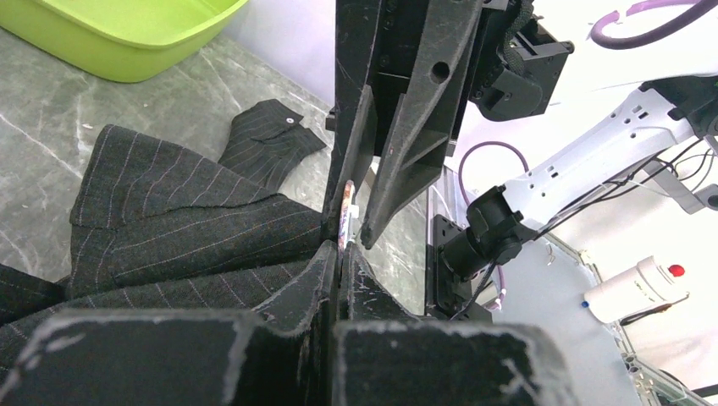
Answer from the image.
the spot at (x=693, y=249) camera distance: 94.6 centimetres
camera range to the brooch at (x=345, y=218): 14.7 centimetres
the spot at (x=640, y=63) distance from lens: 29.3 centimetres
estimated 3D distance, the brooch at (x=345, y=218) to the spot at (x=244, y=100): 47.5 centimetres
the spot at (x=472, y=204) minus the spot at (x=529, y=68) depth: 26.3 centimetres
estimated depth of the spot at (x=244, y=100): 55.9 centimetres
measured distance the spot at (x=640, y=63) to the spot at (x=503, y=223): 23.6 centimetres
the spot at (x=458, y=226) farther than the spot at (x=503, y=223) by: 18.6 centimetres
